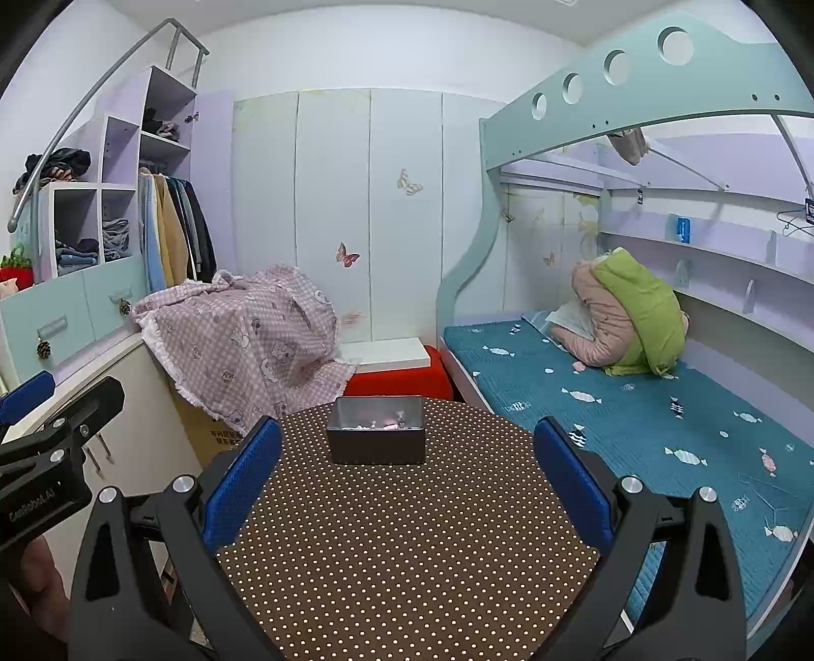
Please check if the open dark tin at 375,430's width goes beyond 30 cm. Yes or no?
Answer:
No.
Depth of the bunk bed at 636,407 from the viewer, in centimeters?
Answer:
It's about 94 cm away.
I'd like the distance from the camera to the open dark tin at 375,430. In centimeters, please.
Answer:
42 cm or so.
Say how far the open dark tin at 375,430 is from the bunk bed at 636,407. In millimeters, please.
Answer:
Estimated: 1064 mm.
